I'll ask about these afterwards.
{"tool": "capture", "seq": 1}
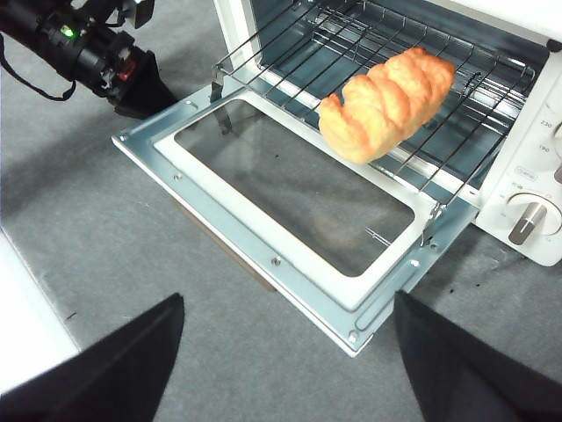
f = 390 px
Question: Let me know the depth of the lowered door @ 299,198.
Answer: That's 0.398 metres.

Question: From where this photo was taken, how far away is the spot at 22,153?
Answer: It's roughly 0.469 metres from the lens.

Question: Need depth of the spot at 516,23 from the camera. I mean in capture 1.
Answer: Approximately 0.199 metres.

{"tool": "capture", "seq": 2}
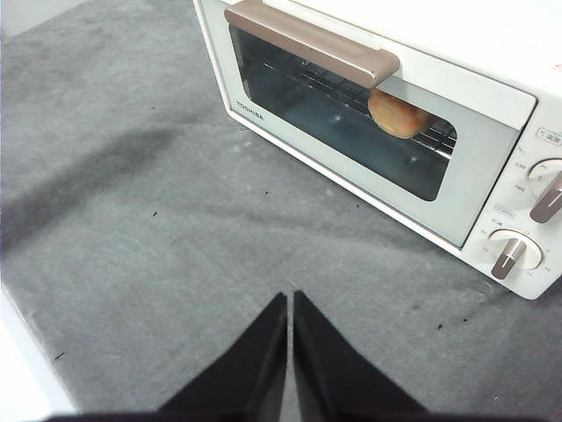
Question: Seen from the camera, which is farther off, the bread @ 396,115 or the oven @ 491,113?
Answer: That would be the bread.

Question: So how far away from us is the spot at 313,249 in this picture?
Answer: Around 0.393 metres.

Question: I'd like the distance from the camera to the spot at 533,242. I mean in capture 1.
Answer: Depth: 0.295 metres.

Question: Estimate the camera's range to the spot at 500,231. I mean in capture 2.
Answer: It's 0.285 metres away.

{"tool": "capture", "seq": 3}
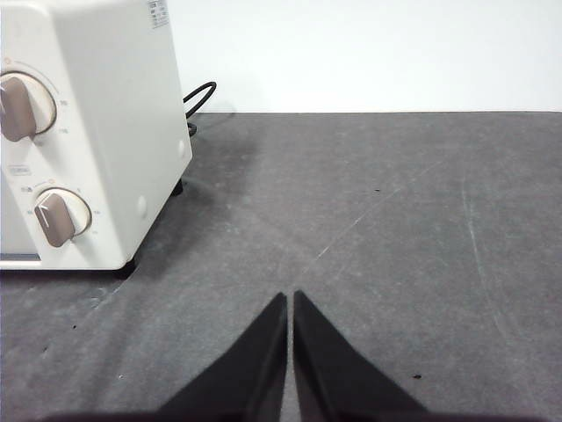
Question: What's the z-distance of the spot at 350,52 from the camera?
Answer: 0.641 metres, roughly.

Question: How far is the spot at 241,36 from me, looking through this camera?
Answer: About 0.635 metres.

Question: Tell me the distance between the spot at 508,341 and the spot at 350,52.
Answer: Best guess: 0.509 metres.

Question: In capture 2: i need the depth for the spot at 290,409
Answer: Estimated at 0.314 metres.

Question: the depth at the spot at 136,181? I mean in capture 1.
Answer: Roughly 0.430 metres from the viewpoint.

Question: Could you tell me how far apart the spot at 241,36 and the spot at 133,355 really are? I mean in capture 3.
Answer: 0.527 metres

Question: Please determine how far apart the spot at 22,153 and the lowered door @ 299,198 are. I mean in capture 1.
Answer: Roughly 0.337 metres.

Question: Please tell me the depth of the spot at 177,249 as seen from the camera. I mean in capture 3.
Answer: 0.366 metres from the camera.

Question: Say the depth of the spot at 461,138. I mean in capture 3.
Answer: It's roughly 0.585 metres from the lens.

